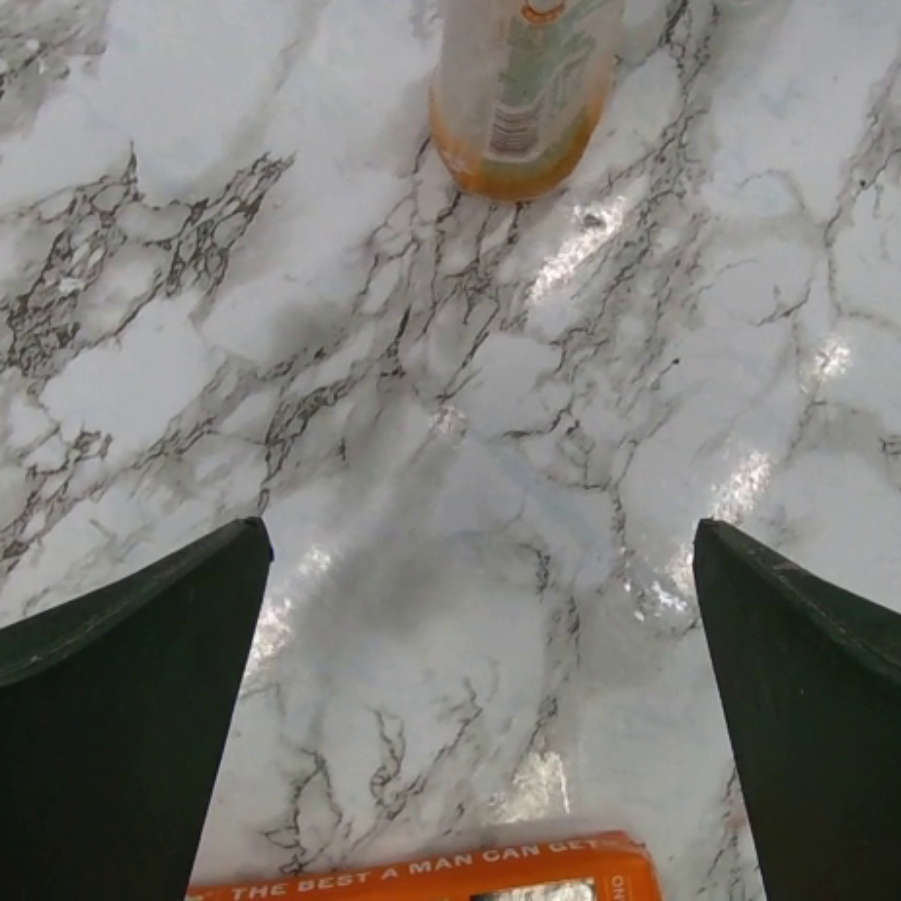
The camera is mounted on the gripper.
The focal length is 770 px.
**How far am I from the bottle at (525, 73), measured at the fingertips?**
146 millimetres

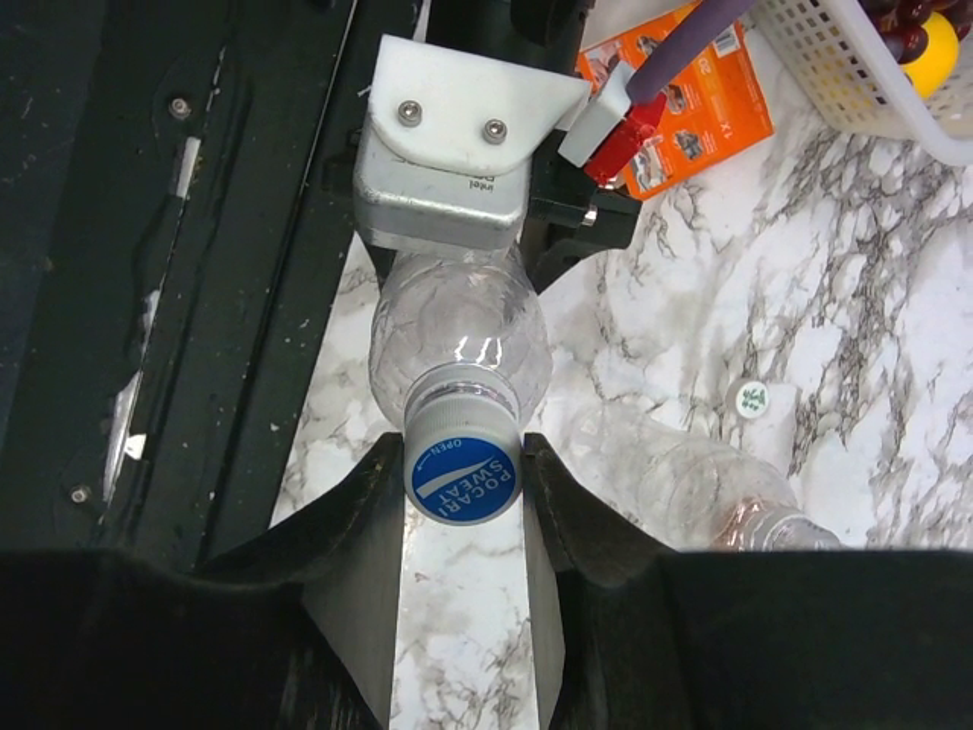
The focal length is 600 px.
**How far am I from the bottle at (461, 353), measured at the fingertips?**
32 millimetres

